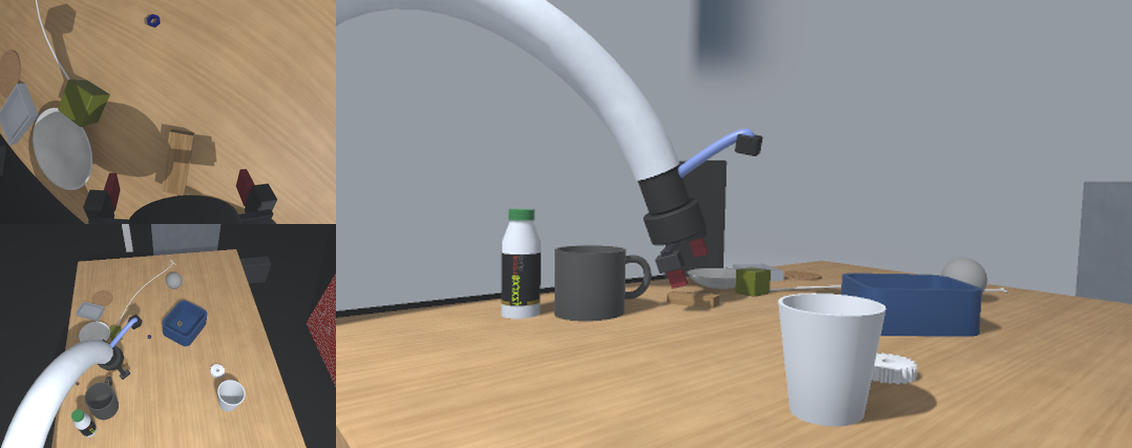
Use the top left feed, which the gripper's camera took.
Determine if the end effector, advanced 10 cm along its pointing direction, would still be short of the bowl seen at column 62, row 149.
No.
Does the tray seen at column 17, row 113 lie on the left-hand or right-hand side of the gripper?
I'm going with left.
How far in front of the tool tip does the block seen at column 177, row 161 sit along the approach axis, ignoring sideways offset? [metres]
About 0.036 m along the axis.
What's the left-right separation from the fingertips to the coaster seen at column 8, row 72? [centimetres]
Probably 28.5 cm to the left.
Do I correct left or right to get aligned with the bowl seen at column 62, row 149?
The bowl seen at column 62, row 149? left.
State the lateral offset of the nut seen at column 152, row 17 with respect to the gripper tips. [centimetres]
2.5 cm to the left, more or less.
